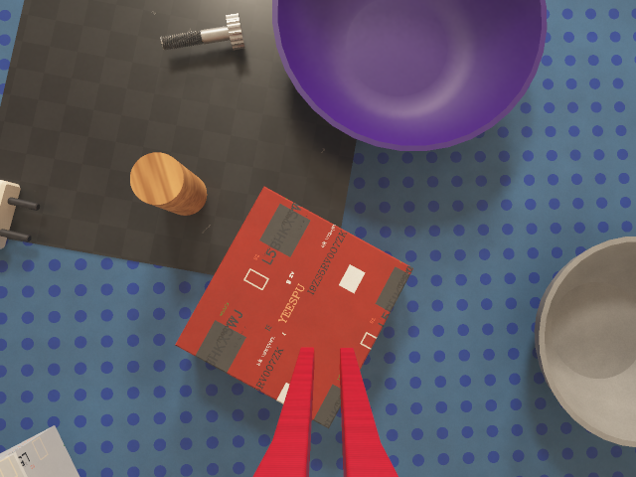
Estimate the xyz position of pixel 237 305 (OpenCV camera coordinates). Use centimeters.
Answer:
(-4.2, 3.5, 21.7)

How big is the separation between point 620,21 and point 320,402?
0.305m

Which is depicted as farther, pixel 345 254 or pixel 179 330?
pixel 179 330

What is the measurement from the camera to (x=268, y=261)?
0.218 metres

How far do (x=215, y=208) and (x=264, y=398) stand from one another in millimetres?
119

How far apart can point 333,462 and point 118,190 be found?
0.688 ft

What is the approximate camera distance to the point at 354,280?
22.0 centimetres

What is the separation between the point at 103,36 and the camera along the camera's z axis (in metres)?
0.256

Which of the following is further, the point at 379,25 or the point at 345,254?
the point at 379,25

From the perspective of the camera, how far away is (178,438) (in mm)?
246

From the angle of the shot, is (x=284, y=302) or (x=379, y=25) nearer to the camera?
(x=284, y=302)

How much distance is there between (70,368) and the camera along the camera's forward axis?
0.246 metres

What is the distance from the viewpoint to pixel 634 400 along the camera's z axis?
243 mm

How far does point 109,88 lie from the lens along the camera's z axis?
10.02 inches

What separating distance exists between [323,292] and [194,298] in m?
0.085

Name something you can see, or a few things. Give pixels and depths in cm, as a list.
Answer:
- cylinder [167,184]: 20.3 cm
- box [293,301]: 21.8 cm
- bolt [209,36]: 24.5 cm
- bowl [410,65]: 25.8 cm

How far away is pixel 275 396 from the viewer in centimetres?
21.5

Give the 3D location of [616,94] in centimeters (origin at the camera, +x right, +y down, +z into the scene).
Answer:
(19.3, -9.3, 26.7)
